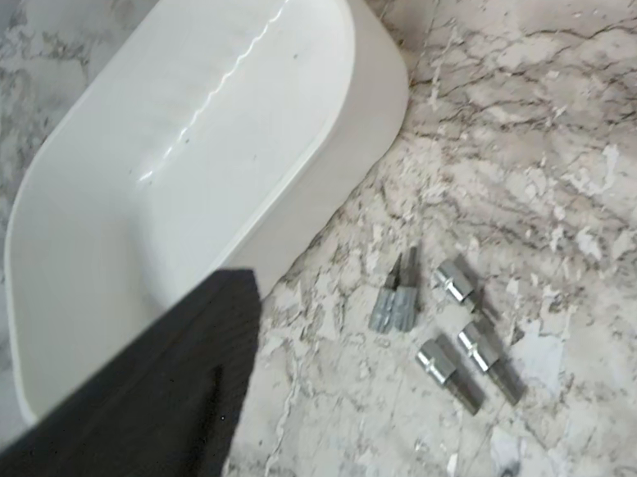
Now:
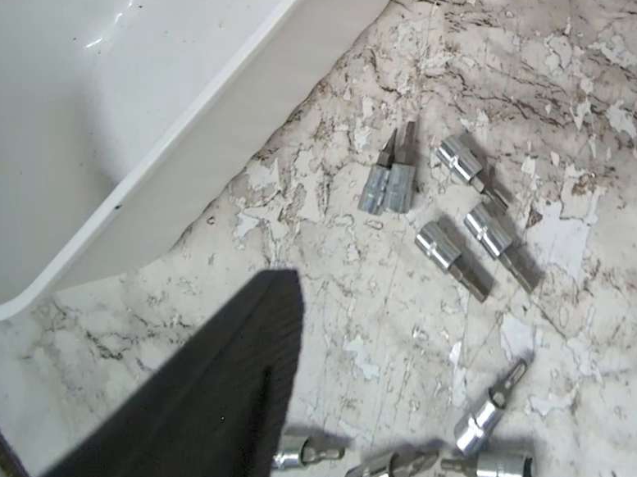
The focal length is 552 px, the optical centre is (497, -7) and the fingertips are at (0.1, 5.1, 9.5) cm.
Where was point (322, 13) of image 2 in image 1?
[342, 148]
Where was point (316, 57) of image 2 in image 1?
[335, 188]
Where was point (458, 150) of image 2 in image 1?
[453, 272]
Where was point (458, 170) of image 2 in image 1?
[452, 291]
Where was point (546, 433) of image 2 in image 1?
out of view
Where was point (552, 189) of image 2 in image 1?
[532, 308]
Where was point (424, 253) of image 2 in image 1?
[424, 369]
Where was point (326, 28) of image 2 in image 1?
[345, 161]
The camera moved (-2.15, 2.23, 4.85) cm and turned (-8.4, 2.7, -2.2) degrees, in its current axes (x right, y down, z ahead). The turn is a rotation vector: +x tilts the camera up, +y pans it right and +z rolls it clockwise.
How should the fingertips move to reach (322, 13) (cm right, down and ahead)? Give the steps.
In image 1: (342, 148)
Lens distortion: small, but non-square pixels can throw off triangulation
Depth by eye ~ 21.5 cm
Right of the camera = (x - centre x) * depth / focal length = (322 - 497) * 21.5 / 552 = -6.8 cm
Down from the camera = (y - centre y) * depth / focal length = (13 - (-7)) * 21.5 / 552 = 0.8 cm
From the fingertips = (right, down, depth) - fingertips = (-6.8, 0.8, 21.5) - (0.1, 5.1, 9.5) = (-6.9, -4.3, 12.0) cm
Would closing now pinch that exact spot? no
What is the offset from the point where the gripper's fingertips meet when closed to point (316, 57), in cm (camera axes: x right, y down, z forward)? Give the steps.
In image 1: (335, 188)
Lens distortion: small, but non-square pixels can throw off triangulation
Depth by eye ~ 23.4 cm
Right of the camera ~ -7.7 cm
Down from the camera ~ 2.5 cm
From the fingertips = (right, down, depth) - fingertips = (-7.7, 2.5, 23.4) - (0.1, 5.1, 9.5) = (-7.8, -2.6, 13.9) cm
Would closing now pinch that exact spot? no
